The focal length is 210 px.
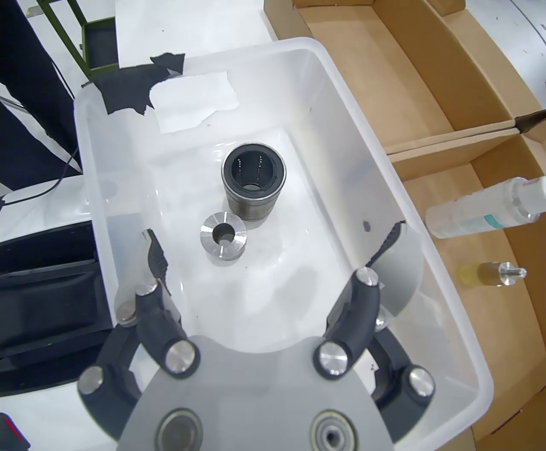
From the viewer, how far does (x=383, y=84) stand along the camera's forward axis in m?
0.28

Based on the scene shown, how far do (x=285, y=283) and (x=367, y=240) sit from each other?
0.09 metres

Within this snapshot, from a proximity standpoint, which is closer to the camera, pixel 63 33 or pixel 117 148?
pixel 117 148

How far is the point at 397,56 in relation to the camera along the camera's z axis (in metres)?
0.30

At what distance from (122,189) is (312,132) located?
0.18m

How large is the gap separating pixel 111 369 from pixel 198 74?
188mm

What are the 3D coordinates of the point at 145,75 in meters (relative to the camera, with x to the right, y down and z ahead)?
(-0.086, -0.104, 0.144)

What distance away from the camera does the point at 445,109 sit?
275 mm

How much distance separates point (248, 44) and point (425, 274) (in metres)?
0.36

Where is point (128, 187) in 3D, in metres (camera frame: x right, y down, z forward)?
(-0.119, -0.027, 0.178)

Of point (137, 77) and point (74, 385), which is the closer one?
point (137, 77)

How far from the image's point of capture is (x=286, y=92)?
20.3cm

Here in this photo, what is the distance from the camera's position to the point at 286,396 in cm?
5.0

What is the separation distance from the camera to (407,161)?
18.2 centimetres

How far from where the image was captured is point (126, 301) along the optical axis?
85 mm

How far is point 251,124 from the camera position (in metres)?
0.23

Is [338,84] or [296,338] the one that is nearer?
[338,84]

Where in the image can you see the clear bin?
[333,86]
